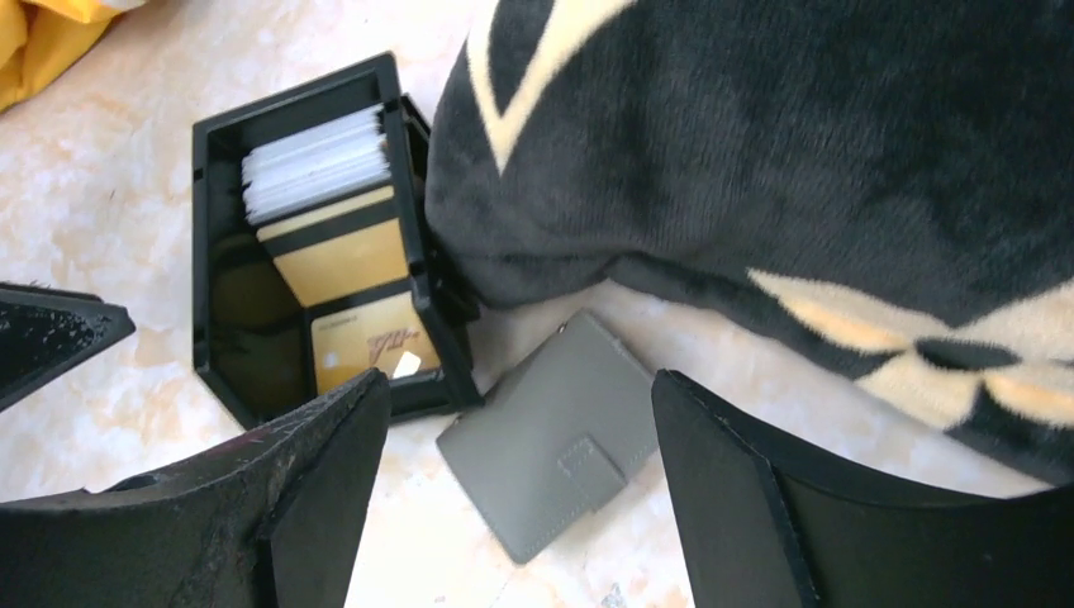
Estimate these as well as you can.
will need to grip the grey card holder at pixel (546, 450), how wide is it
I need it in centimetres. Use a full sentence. The real-world width of the grey card holder at pixel (546, 450) is close to 10.4 centimetres.
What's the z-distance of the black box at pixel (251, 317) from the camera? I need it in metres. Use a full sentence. Seen from the camera, the black box at pixel (251, 317) lies at a depth of 0.284 metres.
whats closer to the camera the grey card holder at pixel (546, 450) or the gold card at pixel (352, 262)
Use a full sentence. Weighing the grey card holder at pixel (546, 450) against the gold card at pixel (352, 262) for camera distance, the nearer is the grey card holder.
